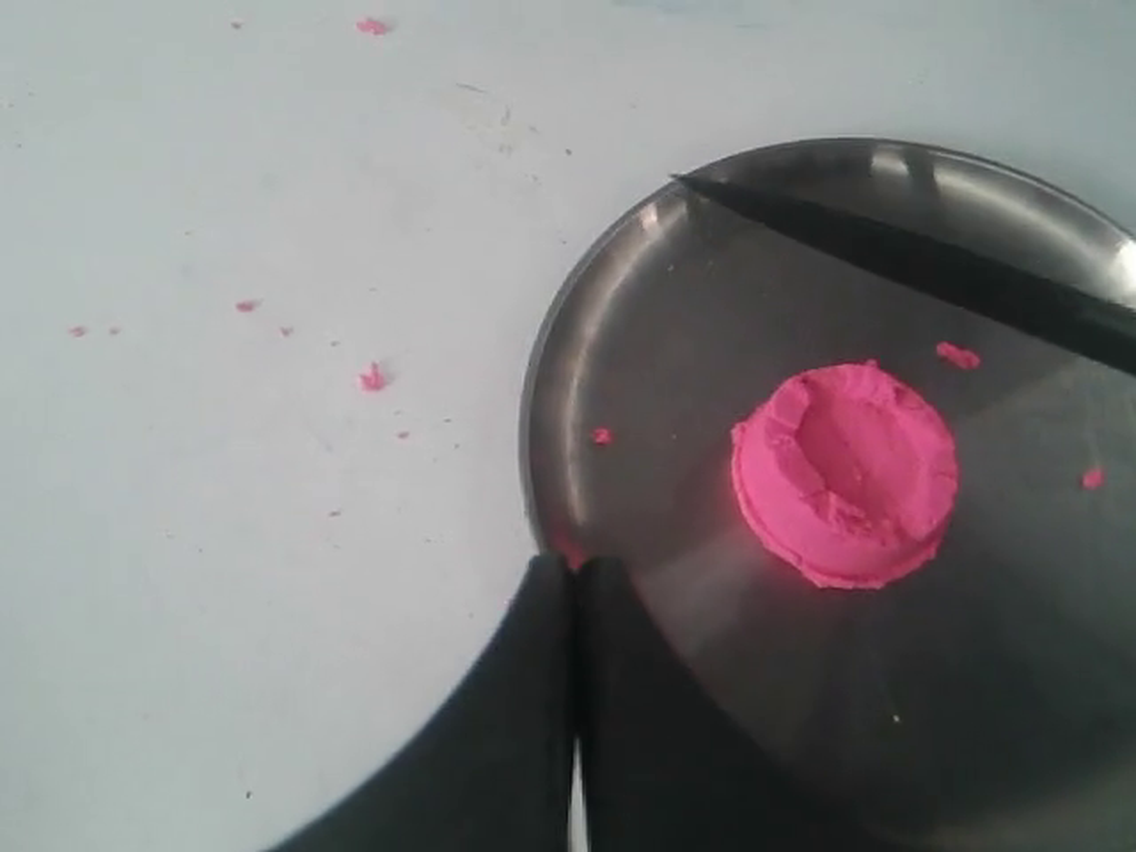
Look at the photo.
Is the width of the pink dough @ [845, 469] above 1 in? yep
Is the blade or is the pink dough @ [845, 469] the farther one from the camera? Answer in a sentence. The blade is further away.
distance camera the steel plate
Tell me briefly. Maybe 10.7 in.
